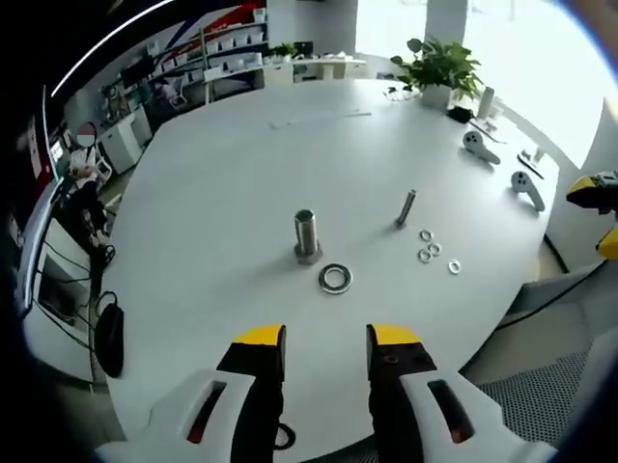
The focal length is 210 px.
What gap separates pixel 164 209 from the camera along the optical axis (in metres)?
0.286

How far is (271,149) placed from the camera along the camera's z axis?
0.384 metres

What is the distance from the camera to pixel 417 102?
68.5 centimetres

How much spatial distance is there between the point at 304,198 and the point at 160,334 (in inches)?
10.74

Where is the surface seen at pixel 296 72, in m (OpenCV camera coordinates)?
(-0.521, -3.263, 3.122)

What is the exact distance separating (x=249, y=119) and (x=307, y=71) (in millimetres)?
3981

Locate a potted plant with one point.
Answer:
(439, 68)

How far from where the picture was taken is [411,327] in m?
0.184

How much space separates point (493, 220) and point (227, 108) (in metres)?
0.889

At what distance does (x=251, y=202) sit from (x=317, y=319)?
194 millimetres

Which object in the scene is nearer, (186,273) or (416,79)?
(186,273)

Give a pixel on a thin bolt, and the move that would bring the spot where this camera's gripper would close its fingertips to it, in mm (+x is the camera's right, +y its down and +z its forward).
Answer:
[407, 207], offset (105, -84, 110)

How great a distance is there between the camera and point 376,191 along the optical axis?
304 mm

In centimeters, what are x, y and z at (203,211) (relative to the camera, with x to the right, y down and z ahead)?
(-18.8, -3.7, 28.0)

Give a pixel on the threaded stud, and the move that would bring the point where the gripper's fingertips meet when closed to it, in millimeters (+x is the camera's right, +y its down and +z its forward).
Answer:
(306, 234), offset (-13, -51, 72)

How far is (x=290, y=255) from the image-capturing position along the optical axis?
0.237 m

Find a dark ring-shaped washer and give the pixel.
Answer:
(283, 437)

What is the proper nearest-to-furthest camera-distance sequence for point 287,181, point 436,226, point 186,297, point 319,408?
point 319,408 → point 186,297 → point 436,226 → point 287,181

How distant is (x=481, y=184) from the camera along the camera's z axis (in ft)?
1.110

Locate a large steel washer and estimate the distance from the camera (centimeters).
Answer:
(334,278), 22.0 centimeters

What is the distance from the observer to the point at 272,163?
13.79 inches

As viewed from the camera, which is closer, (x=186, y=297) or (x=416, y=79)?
(x=186, y=297)
